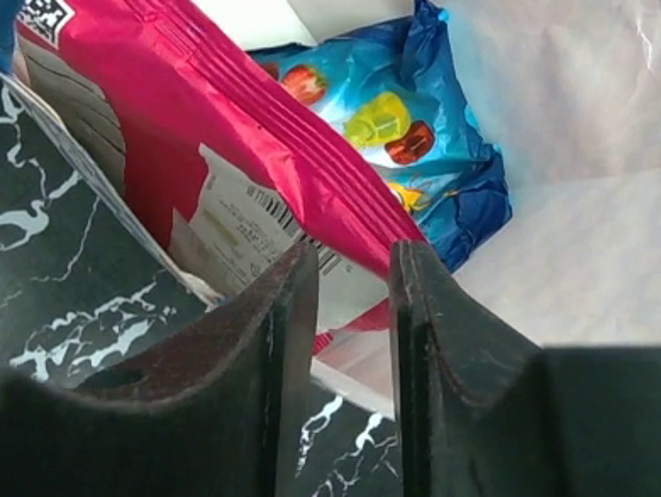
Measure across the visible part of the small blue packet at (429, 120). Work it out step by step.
Physical span ≈ 13.6 cm
Endpoints: (348, 33), (510, 207)
Span in pixels = √((510 - 348)² + (207 - 33)²) = 238 px
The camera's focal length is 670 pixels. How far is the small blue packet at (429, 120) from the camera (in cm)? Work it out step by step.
Depth = focal length · physical span / span in pixels = 670 · 13.6 / 238 = 38.3 cm
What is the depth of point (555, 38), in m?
0.342
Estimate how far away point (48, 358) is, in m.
0.373
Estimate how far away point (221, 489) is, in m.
0.065
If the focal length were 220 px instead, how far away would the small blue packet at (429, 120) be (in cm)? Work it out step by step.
Depth = focal length · physical span / span in pixels = 220 · 13.6 / 238 = 12.6 cm
